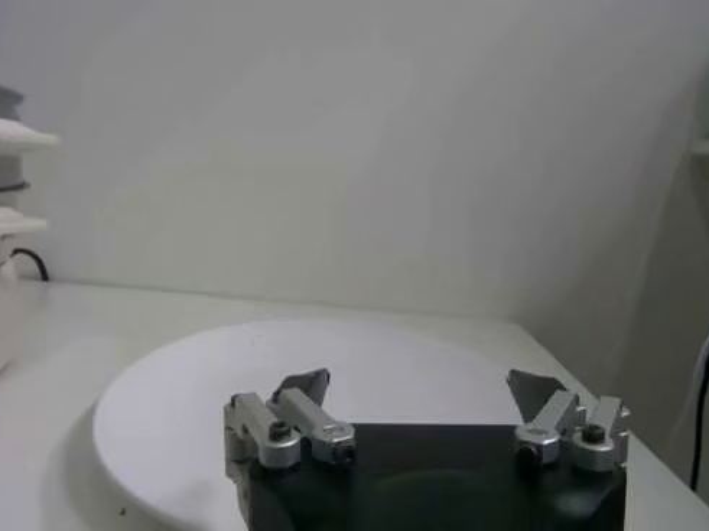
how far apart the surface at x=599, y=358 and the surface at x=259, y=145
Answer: 0.601 m
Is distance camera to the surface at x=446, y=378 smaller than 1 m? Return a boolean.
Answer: true
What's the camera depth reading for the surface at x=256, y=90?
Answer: 0.618 m
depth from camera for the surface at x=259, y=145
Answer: 0.635 m
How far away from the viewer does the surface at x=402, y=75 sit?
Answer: 0.614 m
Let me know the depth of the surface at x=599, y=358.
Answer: 0.712 m
